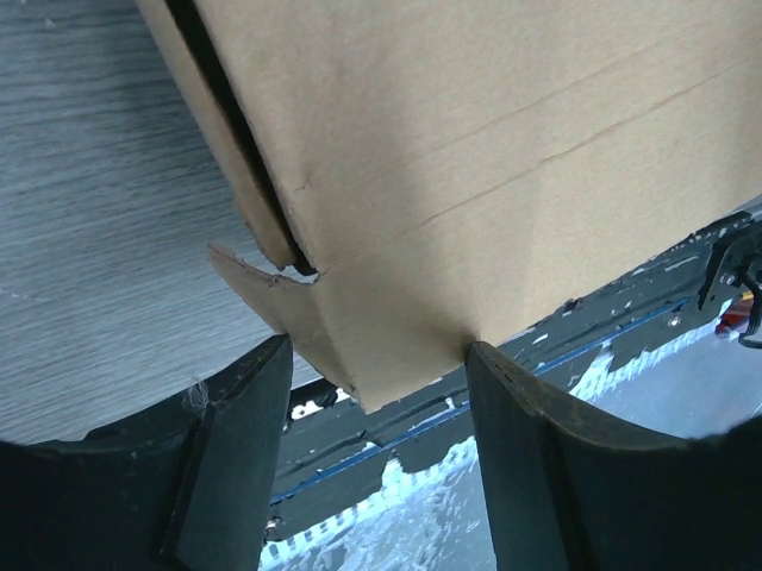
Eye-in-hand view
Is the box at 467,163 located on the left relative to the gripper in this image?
No
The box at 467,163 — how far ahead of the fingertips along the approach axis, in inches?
0.8 inches
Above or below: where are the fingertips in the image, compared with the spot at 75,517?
Above
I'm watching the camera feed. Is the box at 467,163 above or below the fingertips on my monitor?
Above
